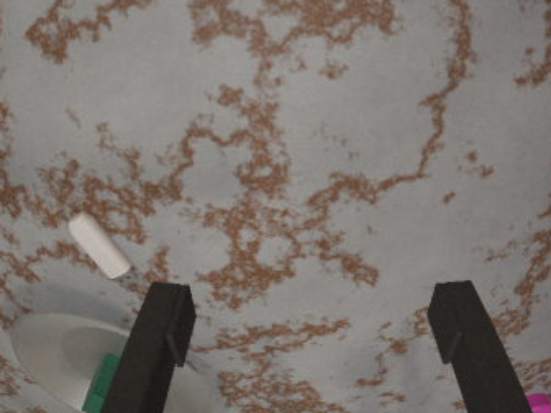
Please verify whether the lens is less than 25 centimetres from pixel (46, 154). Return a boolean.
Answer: true
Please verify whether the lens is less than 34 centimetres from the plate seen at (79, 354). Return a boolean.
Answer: true
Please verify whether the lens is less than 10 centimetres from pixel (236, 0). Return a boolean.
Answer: false
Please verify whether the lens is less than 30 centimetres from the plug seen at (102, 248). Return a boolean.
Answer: true
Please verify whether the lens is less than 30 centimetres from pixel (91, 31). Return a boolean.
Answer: true
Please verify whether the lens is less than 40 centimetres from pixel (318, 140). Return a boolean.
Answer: true
